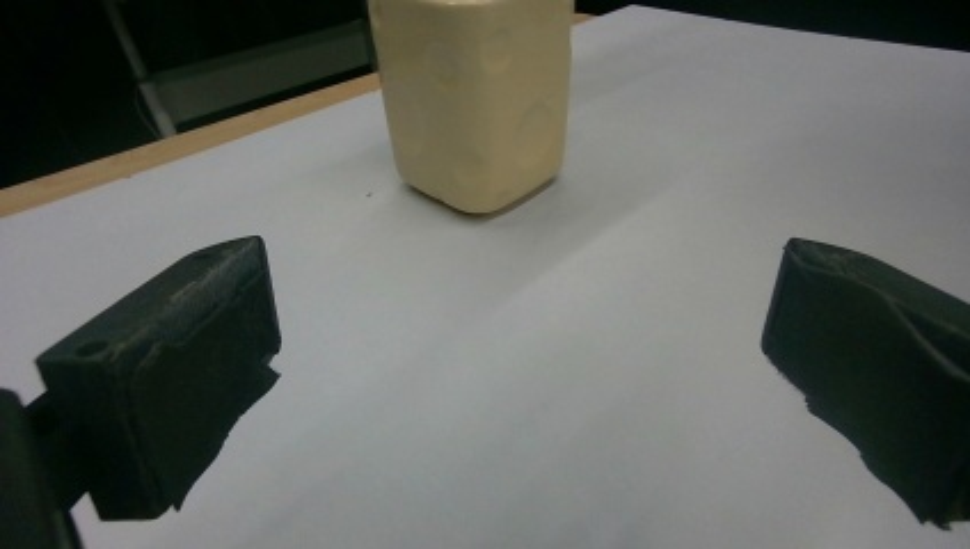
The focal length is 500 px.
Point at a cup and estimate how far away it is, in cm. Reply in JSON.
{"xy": [476, 97], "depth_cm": 22.6}
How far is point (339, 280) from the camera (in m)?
0.242
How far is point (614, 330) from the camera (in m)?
0.212
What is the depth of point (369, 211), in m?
0.290
